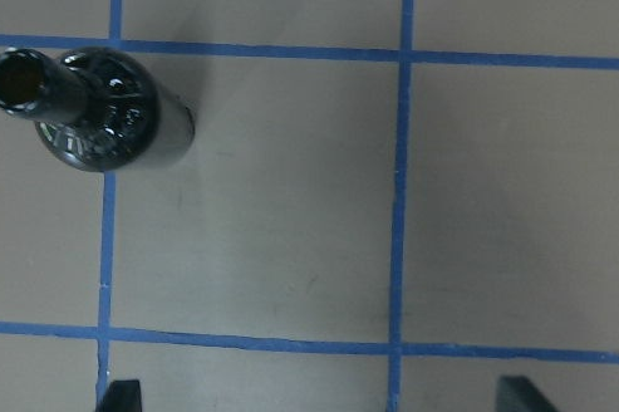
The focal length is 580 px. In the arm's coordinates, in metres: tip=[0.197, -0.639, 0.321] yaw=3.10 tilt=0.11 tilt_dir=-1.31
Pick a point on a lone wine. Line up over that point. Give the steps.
Lone wine: at (109, 112)
Going straight down, the gripper lands at: (297, 252)
Gap right in the image ≈ -0.102 m
Gap up in the image ≈ 0.096 m
Image right, in the arm's axes = (cos(yaw), sin(yaw)) = (cos(3.10), sin(3.10)) = (-0.999, 0.042)
Image up, in the arm's axes = (-sin(yaw), cos(yaw)) = (-0.042, -0.999)
Move = gap right · image right + gap up · image up = -0.102 · (-0.999, 0.042) + 0.096 · (-0.042, -0.999) = (0.098, -0.100) m
New position = tip + move = (0.197, -0.639) + (0.098, -0.100) = (0.295, -0.739) m
Distance to move = √(0.098² + (-0.100)²) = 0.140 m
Already lined up (within 0.02 m)? 0.140 ≥ 0.02, so no
